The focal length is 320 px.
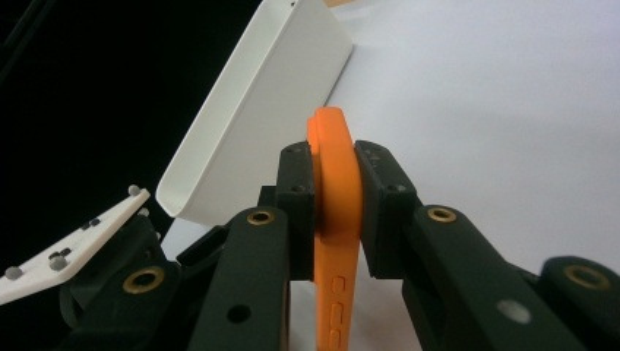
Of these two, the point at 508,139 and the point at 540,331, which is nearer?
the point at 540,331

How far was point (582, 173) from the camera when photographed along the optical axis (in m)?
0.175

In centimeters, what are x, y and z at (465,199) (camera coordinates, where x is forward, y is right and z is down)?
(21.4, 10.5, 1.7)

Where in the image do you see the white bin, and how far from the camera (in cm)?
(249, 116), 31.3 cm

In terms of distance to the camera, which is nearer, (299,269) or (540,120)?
(299,269)

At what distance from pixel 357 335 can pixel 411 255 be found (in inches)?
7.09

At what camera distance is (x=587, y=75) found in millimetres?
195

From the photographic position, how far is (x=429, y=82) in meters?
0.282

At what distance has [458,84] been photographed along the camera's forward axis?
259 millimetres

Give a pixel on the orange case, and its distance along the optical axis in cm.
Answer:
[337, 182], 8.5 cm

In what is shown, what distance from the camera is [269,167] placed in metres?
0.341

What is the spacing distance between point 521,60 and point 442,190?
111mm

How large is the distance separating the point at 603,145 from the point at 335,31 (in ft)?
0.872

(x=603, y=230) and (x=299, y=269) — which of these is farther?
(x=603, y=230)

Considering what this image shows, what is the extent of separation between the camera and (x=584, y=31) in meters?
0.207

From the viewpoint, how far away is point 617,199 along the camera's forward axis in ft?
0.525

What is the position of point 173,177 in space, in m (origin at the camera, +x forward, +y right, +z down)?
(0.375, -0.161, 0.003)

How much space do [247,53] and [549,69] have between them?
30.9 cm

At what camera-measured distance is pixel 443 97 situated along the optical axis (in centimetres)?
26.3
